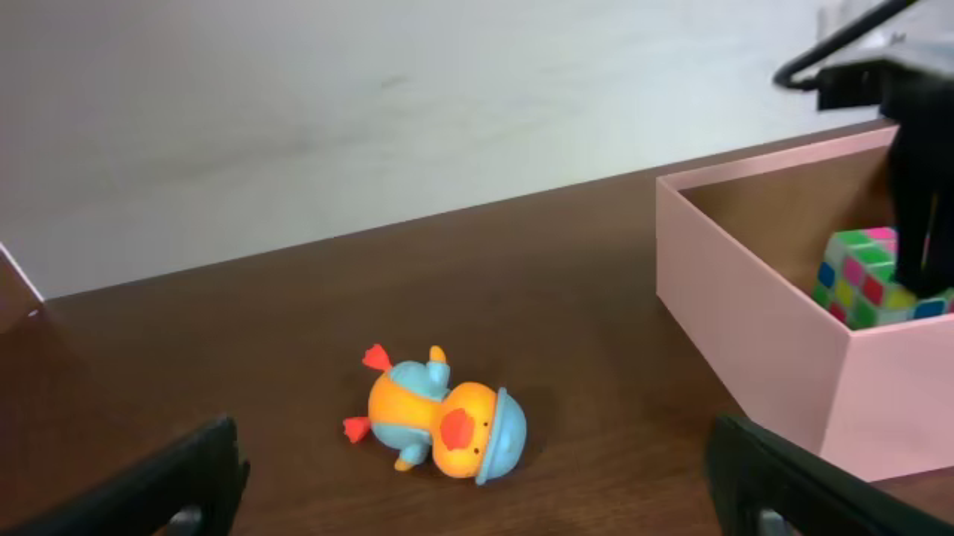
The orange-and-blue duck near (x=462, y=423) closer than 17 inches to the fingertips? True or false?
True
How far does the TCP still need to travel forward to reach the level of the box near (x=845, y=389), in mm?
About 88 millimetres along the axis.
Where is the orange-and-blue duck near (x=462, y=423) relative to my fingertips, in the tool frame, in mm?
Move the gripper 9 millimetres left, 123 millimetres down and 133 millimetres forward.
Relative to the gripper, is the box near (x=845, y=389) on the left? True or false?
False
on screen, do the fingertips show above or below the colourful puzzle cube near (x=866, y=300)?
The fingertips appear below the colourful puzzle cube near (x=866, y=300) in the 2D image.
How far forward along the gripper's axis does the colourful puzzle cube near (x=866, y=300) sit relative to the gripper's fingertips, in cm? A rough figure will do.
18 centimetres from the fingertips.
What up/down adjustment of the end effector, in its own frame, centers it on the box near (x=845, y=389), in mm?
In the end effector's frame, the vertical correction needed to align with the box near (x=845, y=389) is 61 millimetres down.
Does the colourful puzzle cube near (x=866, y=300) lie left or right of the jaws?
Right, I think.
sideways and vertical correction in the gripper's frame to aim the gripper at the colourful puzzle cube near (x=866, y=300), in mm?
You'd move 228 millimetres right and 68 millimetres down.
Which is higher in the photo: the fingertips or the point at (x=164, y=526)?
The fingertips are higher in the photo.
